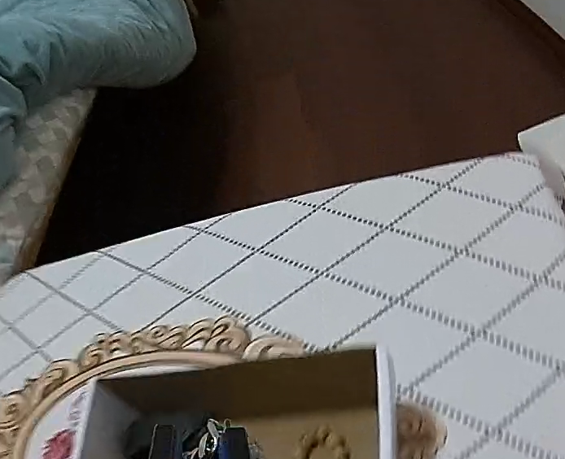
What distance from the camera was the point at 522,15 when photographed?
4.274 ft

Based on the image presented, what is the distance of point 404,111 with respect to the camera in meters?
1.220

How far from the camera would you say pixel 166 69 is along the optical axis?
1194 millimetres

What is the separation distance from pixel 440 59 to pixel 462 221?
3.642 feet

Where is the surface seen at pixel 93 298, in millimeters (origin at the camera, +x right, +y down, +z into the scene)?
(-176, 62, 442)

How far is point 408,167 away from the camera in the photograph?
3.589 ft

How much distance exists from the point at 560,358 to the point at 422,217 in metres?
0.155

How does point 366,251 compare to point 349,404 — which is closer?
point 349,404

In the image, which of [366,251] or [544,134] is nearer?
[366,251]

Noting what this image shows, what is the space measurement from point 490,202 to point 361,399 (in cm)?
19.3

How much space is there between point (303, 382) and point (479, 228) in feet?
0.615

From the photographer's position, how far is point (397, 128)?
118.8cm

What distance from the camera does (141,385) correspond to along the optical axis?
0.290 meters

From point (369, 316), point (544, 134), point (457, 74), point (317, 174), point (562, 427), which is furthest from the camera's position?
point (457, 74)

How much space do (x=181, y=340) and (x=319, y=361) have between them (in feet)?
0.499

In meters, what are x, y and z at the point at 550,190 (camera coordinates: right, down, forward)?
(0.221, -0.040, 0.371)

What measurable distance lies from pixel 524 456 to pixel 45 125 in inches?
31.95

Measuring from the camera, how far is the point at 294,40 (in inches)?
64.36

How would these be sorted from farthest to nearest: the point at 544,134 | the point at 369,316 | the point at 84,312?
the point at 544,134, the point at 84,312, the point at 369,316

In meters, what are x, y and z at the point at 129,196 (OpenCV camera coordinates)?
(-0.414, -0.097, 1.335)

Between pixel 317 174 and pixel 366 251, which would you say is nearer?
pixel 366 251

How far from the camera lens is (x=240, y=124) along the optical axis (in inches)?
54.68

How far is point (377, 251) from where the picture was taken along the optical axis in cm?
38.2
